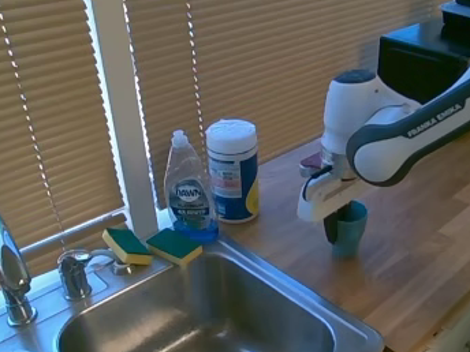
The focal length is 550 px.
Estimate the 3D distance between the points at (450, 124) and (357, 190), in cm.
30.7
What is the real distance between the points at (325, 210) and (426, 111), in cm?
29.2
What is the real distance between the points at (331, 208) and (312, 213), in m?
0.052
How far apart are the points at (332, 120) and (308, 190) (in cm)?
12.5
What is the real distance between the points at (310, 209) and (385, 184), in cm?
16.8
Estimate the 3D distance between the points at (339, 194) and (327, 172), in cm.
6.0
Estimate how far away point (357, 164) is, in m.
0.819
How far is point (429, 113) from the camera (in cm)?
74.8
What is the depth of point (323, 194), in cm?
94.3
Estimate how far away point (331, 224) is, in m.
1.036
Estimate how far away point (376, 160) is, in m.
0.797
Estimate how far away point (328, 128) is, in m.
0.922
